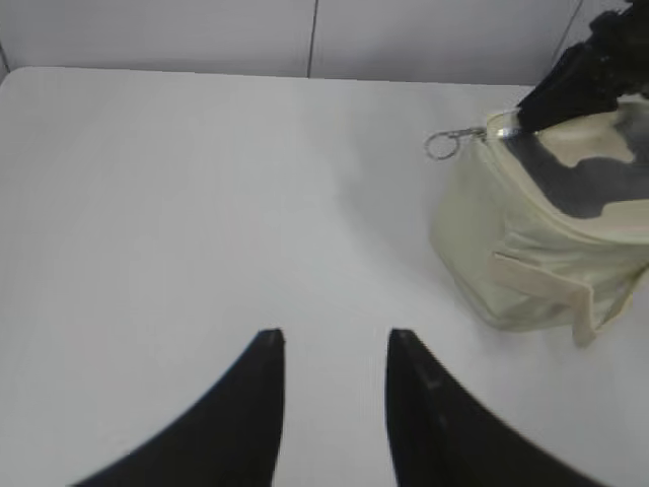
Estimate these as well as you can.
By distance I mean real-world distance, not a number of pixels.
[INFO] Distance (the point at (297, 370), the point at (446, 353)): 12.4 cm.
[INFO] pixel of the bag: (537, 248)
